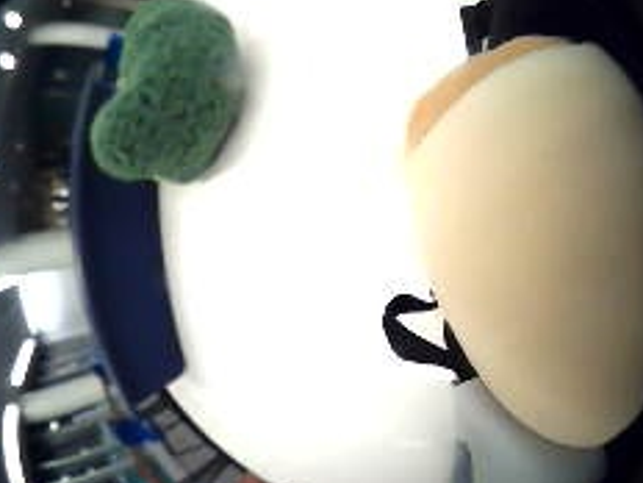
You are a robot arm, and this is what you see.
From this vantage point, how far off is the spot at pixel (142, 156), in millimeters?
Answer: Around 76 mm.
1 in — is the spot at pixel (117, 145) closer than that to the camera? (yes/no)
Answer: No.
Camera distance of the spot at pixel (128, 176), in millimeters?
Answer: Around 82 mm.
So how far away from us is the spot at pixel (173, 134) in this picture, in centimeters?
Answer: Around 7.9 cm.
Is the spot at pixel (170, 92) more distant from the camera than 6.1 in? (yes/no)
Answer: No.
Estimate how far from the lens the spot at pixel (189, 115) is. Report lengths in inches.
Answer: Around 3.1 in.
